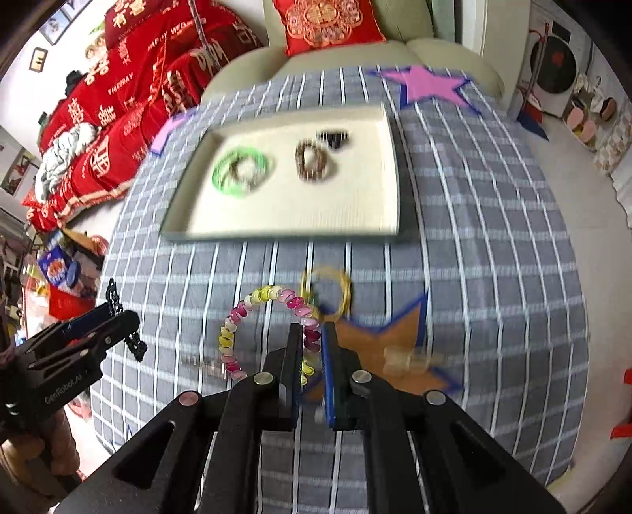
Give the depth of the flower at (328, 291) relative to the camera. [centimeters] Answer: 26.5
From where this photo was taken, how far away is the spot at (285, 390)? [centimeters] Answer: 7.5
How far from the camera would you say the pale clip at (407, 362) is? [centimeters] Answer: 22.2
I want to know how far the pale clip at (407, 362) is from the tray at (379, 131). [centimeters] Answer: 32.2
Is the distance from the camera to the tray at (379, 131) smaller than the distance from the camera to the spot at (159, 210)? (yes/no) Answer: Yes
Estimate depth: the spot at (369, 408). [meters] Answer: 0.065
